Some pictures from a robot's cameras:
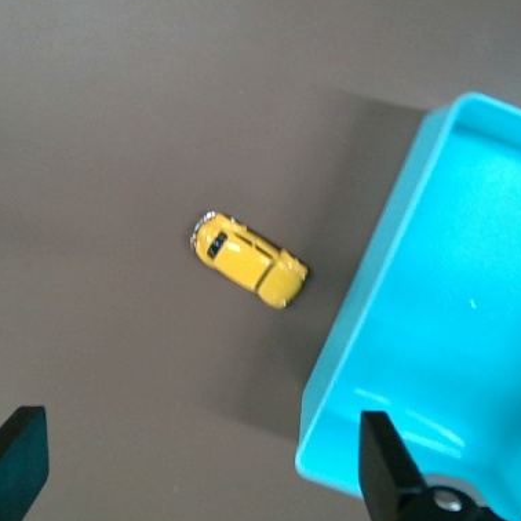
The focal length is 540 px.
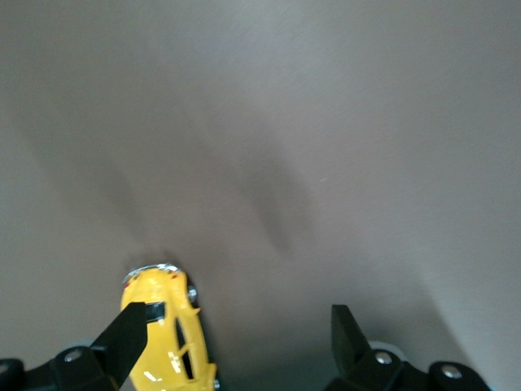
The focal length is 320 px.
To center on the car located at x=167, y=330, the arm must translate left.
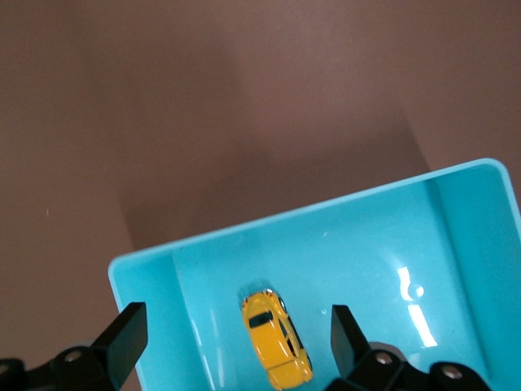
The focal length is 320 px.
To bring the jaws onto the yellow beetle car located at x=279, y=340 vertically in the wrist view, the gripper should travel 4.0 inches down.
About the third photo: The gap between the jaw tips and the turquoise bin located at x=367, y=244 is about 8.1 inches.
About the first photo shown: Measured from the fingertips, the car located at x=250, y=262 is 11.7 inches away.
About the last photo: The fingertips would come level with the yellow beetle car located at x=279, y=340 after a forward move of 5.5 inches.
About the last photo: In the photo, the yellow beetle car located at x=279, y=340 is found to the right of the gripper.
